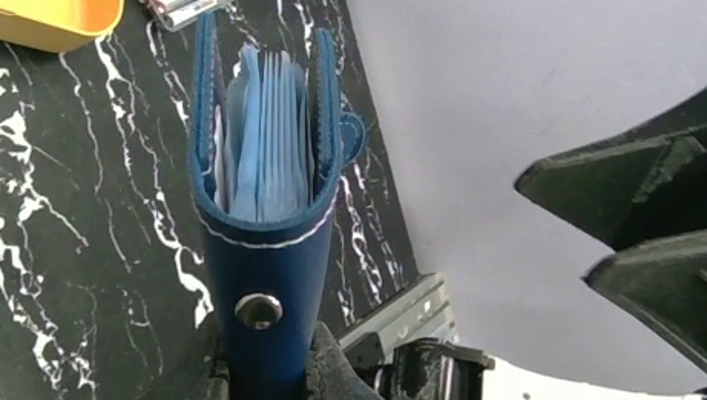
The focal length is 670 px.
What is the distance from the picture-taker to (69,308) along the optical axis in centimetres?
40.5

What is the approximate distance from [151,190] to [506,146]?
0.450 m

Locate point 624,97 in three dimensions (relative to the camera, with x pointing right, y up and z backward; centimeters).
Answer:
(27.8, 10.5, -72.6)

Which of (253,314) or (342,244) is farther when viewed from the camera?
(342,244)

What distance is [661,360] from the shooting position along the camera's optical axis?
76.0cm

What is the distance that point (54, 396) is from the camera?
1.254 feet

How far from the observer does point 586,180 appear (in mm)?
252

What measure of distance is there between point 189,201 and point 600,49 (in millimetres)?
465

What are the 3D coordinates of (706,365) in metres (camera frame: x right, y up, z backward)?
(0.123, -0.058, -0.242)

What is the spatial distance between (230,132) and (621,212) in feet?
0.677

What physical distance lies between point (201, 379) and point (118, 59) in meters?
0.437

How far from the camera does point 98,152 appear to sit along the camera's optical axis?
0.450 meters

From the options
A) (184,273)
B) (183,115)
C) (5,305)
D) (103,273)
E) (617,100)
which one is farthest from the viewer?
(617,100)

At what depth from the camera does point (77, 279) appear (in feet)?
1.358

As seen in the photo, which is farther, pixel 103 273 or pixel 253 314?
pixel 103 273

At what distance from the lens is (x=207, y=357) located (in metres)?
0.105

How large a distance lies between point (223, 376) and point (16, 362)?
329 millimetres

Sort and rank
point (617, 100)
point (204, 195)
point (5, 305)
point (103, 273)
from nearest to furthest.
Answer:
point (204, 195) < point (5, 305) < point (103, 273) < point (617, 100)

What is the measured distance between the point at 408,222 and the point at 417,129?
0.394 feet

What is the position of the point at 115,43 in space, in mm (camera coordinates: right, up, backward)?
(-177, 117, -485)

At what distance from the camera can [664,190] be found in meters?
0.270

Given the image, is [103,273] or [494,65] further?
[494,65]

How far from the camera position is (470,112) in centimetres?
80.5
